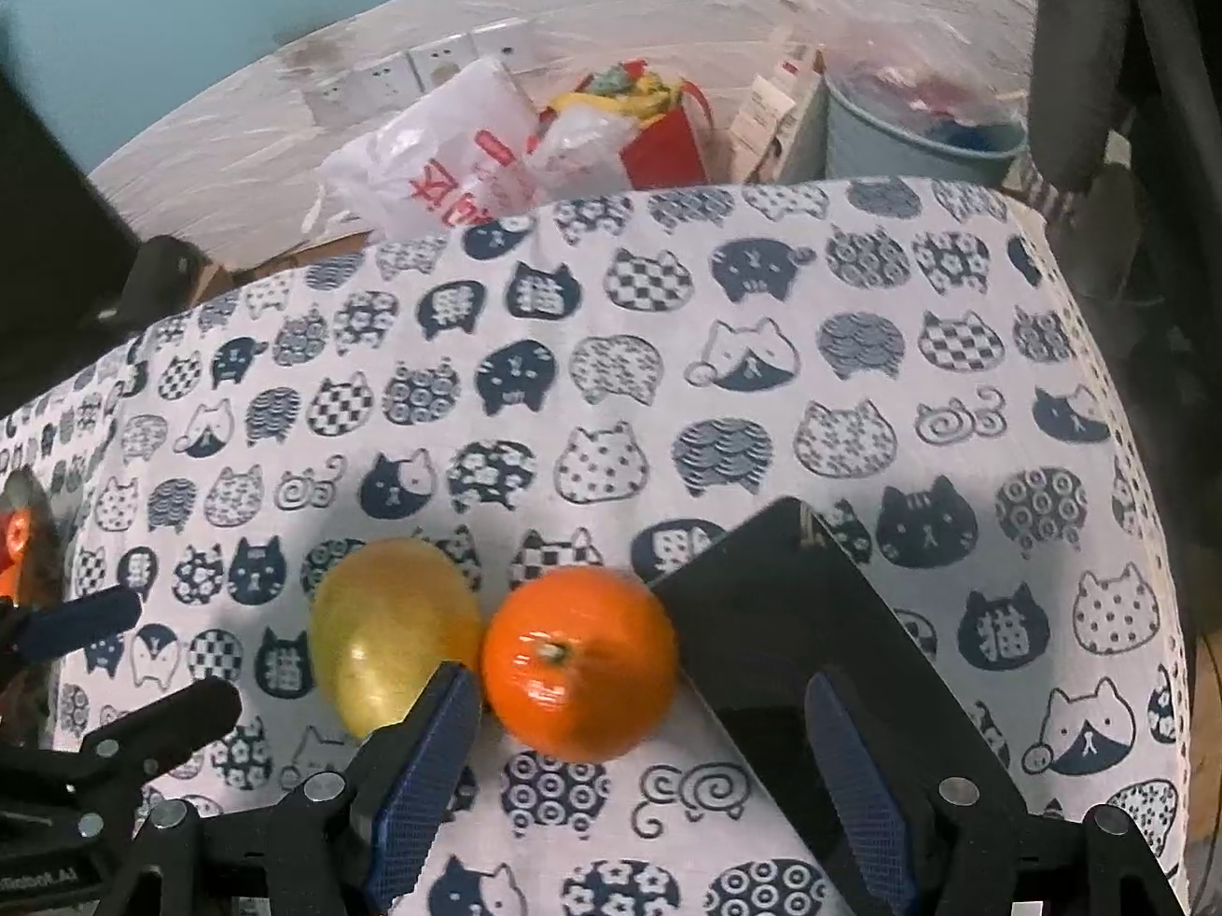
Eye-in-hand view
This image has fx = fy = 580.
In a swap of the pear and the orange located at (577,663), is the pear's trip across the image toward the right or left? right
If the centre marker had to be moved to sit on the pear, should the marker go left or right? left
